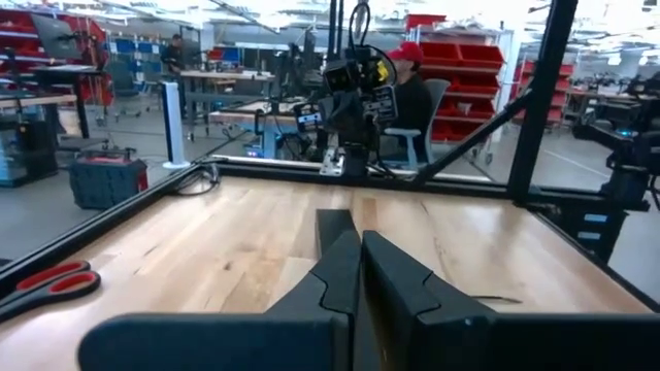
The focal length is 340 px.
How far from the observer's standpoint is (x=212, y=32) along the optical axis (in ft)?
12.992

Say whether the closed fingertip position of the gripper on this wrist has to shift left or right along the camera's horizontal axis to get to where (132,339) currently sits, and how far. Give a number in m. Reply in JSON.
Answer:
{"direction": "left", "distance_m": 0.031}

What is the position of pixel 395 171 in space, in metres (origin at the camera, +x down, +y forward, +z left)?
(-0.042, 0.796, -0.151)

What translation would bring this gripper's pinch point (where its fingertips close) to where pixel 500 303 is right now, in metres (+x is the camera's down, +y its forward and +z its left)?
(0.114, 0.277, -0.186)

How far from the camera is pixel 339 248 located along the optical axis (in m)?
0.088

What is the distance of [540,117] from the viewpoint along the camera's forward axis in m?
0.682

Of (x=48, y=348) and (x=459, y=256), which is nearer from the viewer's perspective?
(x=48, y=348)

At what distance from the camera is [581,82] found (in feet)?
13.587

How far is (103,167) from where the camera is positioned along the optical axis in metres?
2.659

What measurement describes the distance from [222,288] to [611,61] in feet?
17.423

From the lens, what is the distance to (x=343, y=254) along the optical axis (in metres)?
0.085

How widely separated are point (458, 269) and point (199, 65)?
4.332m

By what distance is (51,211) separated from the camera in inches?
100.96

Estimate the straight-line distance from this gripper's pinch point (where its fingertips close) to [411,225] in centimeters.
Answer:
48.8

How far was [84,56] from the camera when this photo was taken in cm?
380.1

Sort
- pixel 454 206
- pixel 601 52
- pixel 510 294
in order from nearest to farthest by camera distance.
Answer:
pixel 510 294 < pixel 454 206 < pixel 601 52

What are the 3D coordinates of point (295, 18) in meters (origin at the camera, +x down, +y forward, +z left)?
(-1.698, 3.296, 0.364)

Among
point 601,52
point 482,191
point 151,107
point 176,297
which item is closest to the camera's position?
point 176,297

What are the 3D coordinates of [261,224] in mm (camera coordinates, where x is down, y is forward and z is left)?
(58, 555, 117)

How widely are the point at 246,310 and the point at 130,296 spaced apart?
0.440ft

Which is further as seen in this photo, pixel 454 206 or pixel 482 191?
pixel 482 191

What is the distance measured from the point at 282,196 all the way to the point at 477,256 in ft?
1.241

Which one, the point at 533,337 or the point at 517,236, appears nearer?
the point at 533,337

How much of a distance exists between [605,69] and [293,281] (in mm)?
5222

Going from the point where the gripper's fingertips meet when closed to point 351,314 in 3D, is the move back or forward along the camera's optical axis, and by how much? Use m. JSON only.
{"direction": "back", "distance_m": 0.051}

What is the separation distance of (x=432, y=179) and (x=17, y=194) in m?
3.640

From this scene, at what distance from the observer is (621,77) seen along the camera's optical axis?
3983mm
